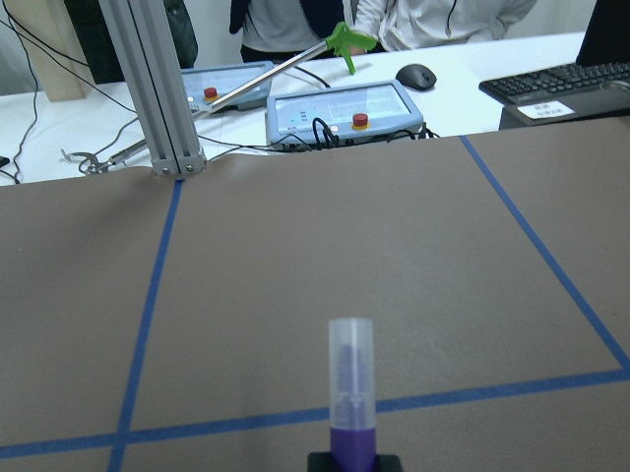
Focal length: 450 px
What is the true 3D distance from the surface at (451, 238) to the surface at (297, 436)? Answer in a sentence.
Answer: It comes to 265 millimeters.
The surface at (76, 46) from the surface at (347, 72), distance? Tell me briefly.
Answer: About 689 millimeters apart.
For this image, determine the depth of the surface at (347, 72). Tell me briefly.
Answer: Roughly 1157 millimeters.
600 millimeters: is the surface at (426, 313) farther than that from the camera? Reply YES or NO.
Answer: NO
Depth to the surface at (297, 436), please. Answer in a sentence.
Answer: The depth is 330 millimeters.
